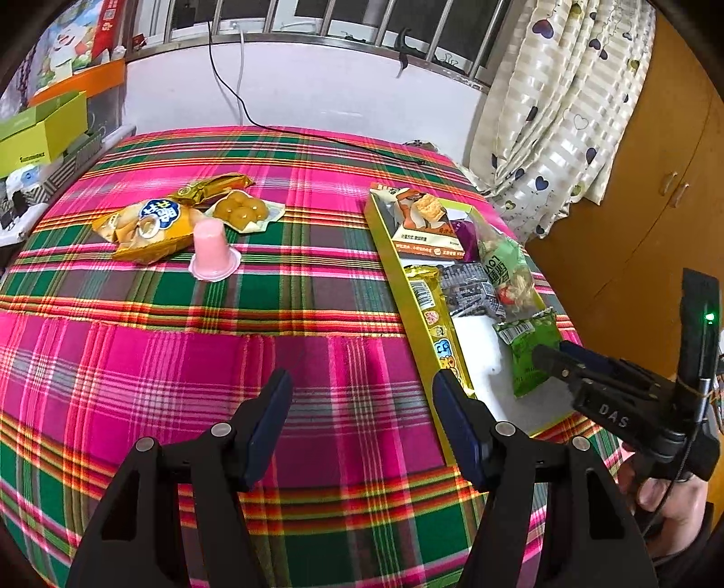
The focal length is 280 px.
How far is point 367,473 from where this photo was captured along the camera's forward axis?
0.487 feet

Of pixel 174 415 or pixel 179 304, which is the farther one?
pixel 179 304

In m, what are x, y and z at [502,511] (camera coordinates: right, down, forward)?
(0.033, 0.048, 0.044)

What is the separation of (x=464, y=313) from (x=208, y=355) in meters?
0.21

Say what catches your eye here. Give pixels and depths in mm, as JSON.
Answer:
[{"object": "yellow-green tray", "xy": [398, 272], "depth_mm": 224}, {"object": "pink jelly cup", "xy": [213, 253], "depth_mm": 196}]

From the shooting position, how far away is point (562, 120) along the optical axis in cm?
49.8

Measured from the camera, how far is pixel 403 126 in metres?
0.66

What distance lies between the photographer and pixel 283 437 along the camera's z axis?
0.15m

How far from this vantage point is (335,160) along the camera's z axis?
40.5cm

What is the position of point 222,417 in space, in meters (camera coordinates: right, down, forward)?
(-0.085, 0.070, 0.147)

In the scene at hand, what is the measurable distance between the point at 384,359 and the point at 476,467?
13.9 centimetres

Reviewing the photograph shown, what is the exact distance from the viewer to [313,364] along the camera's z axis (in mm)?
187

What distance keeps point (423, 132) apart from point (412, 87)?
144mm

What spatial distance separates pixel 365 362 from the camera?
0.20 metres

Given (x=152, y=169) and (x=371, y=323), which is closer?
(x=371, y=323)

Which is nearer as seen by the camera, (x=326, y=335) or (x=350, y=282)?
(x=326, y=335)

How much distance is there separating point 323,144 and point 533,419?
51.6 cm

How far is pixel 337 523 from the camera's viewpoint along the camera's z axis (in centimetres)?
12.5
